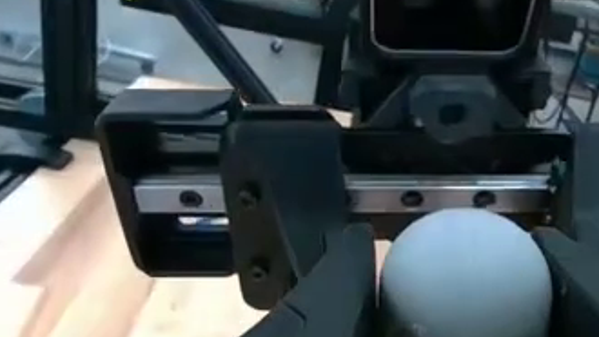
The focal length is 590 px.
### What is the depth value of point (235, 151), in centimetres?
~14.7 centimetres

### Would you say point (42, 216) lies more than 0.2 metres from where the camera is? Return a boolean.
True

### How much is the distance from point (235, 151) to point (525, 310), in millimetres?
~87 millimetres

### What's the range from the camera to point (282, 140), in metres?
~0.146 metres

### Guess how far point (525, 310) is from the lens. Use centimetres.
~7.8 centimetres

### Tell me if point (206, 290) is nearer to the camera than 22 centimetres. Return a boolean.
False

